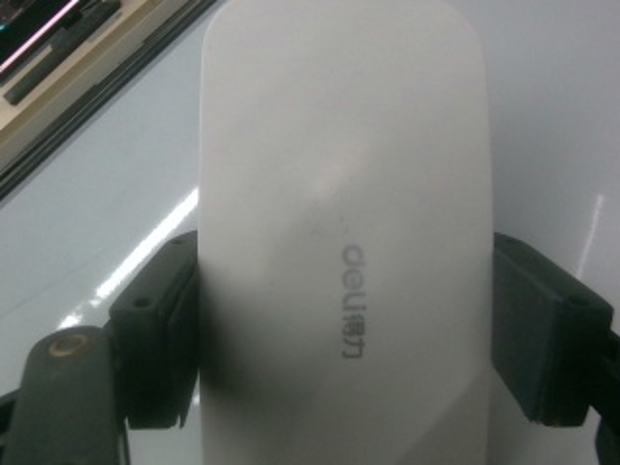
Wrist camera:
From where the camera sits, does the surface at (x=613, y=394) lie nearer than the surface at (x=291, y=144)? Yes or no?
Yes
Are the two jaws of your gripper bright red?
No, the gripper's jaws are black or dark grey.
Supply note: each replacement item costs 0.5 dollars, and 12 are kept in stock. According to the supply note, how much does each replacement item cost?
0.5 dollars
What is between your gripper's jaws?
A white object marked "deli"
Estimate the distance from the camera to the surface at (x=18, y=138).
36.7 in
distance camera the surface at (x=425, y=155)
3.5 in
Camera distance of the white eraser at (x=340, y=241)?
3.5 in
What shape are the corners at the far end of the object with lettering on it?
Rounded
